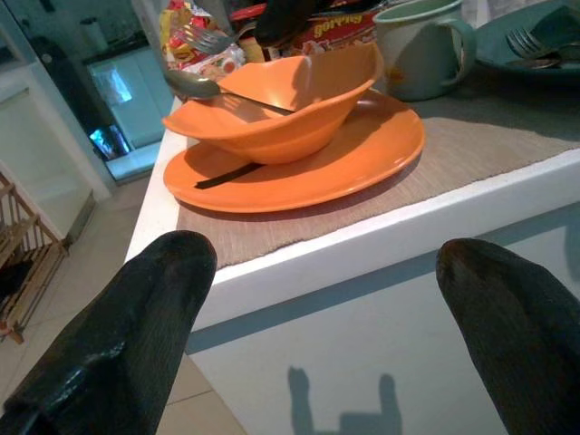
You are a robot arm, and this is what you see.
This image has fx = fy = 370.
Q: Report the depth value at the teal plate at (497, 44). I need it in meters. Digits only.
A: 0.387
Q: Report the depth value at the surface at (464, 70). I need it in meters. Digits only.
A: 0.335
Q: Report the depth value at the surface at (438, 152). I need it in meters. Digits only.
A: 0.282
Q: Report the depth value at the surface at (433, 149). I need it in meters. Digits only.
A: 0.287
Q: Report the depth value at the surface at (236, 62). I need it in meters. Digits only.
A: 0.503
Q: Report the depth value at the surface at (393, 115). I need it in meters. Digits only.
A: 0.333
Q: Can you estimate how far the surface at (393, 115) is from the surface at (433, 149), in meters? Digits only.
A: 0.062
Q: Tell me the distance from the camera to the surface at (236, 239). I need it in meters. Digits only.
A: 0.254
